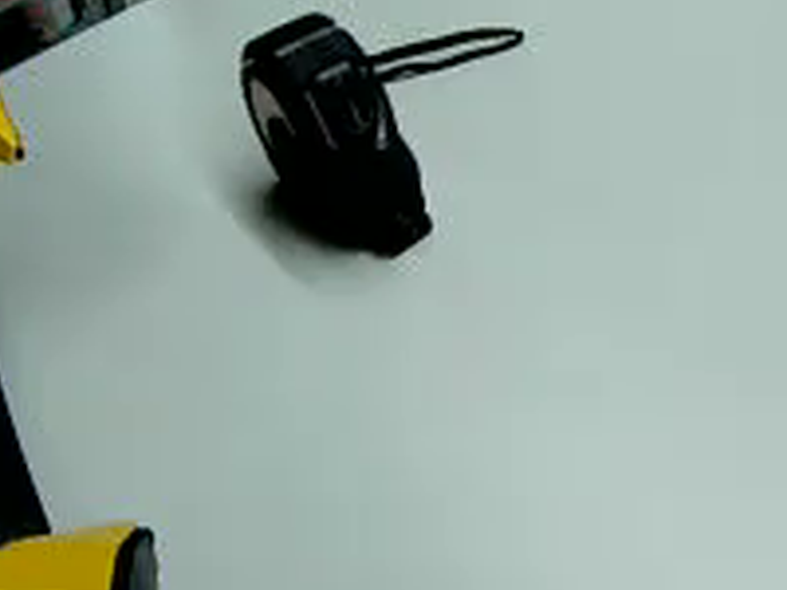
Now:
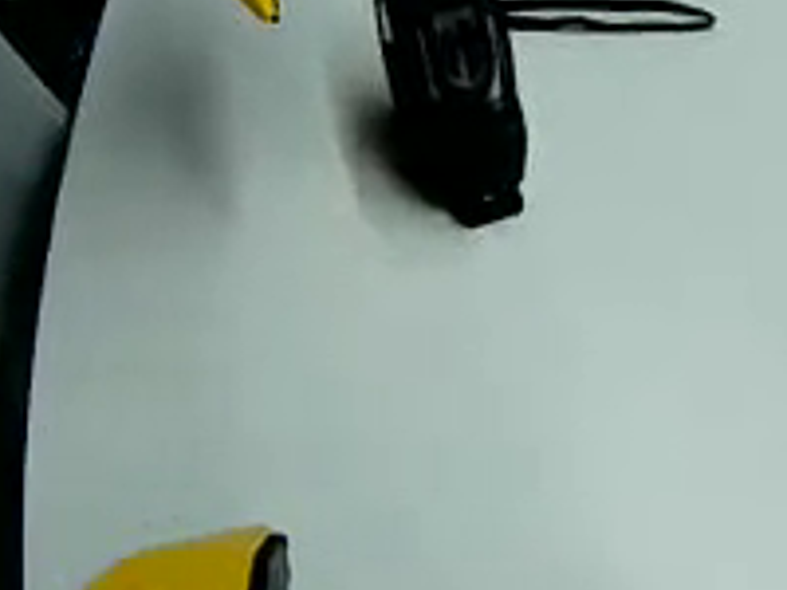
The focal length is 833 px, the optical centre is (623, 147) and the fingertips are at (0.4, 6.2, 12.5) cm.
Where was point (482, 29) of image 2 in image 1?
[360, 79]
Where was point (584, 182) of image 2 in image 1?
[476, 198]
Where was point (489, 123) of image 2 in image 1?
[380, 164]
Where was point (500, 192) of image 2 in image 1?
[414, 217]
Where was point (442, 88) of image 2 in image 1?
[339, 138]
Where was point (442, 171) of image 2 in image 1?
[347, 216]
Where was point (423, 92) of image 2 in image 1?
[320, 146]
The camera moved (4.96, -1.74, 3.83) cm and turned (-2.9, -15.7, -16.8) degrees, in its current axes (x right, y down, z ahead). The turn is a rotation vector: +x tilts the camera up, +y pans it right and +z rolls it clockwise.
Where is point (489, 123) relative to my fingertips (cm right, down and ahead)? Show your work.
In image 1: (380, 164)
Lens distortion: small
With the camera's turn undone = (380, 164) rotated by (2.9, 15.7, 16.8) degrees = (623, 87)
Shift in x = 623 - 489 = 134 px
Pixels from centre = 623 - 623 = 0 px
Depth = (focal length * move right - pixels from centre * move ahead) / shift = (833 * 4.96 - 0 * 3.83) / 134 = (4131.68 - 0) / 134 = 4131.68 / 134 = 30.8 cm
Right of the camera = (x - centre x) * depth / focal length = (489 - 623) * 30.8 / 833 = -5.0 cm
Down from the camera = (y - centre y) * depth / focal length = (123 - 147) * 30.8 / 833 = -0.9 cm
Offset = (right, down, depth) - fingertips = (-5.0, -0.9, 30.8) - (0.4, 6.2, 12.5) = (-5.4, -7.1, 18.3) cm
Would the fingertips close on that exact spot? no
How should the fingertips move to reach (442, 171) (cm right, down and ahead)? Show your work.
In image 1: (347, 216)
Lens distortion: small
With the camera's turn undone = (347, 216) rotated by (2.9, 15.7, 16.8) degrees = (580, 126)
Shift in x = 580 - 442 = 138 px
Pixels from centre = 580 - 623 = -43 px
Depth = (focal length * move right - pixels from centre * move ahead) / shift = (833 * 4.96 - (-43) * 3.83) / 138 = (4131.68 - (-164.69)) / 138 = 4296.37 / 138 = 31.1 cm
Right of the camera = (x - centre x) * depth / focal length = (442 - 623) * 31.1 / 833 = -6.8 cm
Down from the camera = (y - centre y) * depth / focal length = (171 - 147) * 31.1 / 833 = 0.9 cm
Offset = (right, down, depth) - fingertips = (-6.8, 0.9, 31.1) - (0.4, 6.2, 12.5) = (-7.2, -5.3, 18.6) cm
Would the fingertips close on that exact spot? no
